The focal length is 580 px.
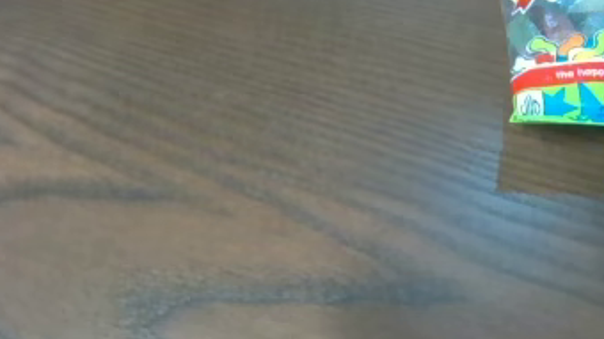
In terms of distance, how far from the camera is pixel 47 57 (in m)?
0.277

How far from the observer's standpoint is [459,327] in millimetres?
185

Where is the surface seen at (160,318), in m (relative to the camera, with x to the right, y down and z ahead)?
(-0.048, 0.052, 0.202)

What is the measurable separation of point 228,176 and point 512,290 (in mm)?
113

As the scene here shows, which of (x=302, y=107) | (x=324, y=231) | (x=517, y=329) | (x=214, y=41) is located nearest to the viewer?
(x=517, y=329)

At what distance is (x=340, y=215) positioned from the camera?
21.2 centimetres

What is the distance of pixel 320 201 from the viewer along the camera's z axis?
0.216 m

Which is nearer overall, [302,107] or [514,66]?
[514,66]

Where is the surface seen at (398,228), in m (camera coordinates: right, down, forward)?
(0.035, 0.021, 0.206)

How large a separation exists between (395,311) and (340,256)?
1.09 inches

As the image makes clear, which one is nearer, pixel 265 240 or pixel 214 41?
pixel 265 240

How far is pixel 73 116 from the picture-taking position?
10.05 inches

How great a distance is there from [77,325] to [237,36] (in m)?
0.140

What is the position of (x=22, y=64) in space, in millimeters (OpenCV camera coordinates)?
(-129, -48, 277)

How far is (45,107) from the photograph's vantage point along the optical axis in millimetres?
261

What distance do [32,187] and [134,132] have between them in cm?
4.5

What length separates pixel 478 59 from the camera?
24.1 cm

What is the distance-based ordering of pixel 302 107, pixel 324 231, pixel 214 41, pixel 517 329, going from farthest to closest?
pixel 214 41 → pixel 302 107 → pixel 324 231 → pixel 517 329

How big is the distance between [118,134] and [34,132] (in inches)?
1.49

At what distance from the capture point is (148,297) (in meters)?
0.206

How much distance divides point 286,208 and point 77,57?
13.1 centimetres

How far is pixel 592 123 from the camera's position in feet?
0.657

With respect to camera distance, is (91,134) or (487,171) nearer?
(487,171)
